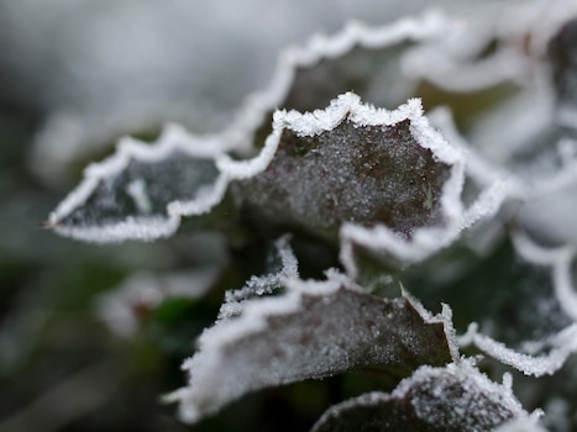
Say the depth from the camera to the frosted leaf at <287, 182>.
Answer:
122 millimeters.
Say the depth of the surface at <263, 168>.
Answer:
120 millimeters.
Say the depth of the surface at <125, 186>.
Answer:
128 millimeters.
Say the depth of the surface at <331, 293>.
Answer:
114 millimeters.
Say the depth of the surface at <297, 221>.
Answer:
125 millimeters.
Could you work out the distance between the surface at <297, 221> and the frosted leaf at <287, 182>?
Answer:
5 millimeters.
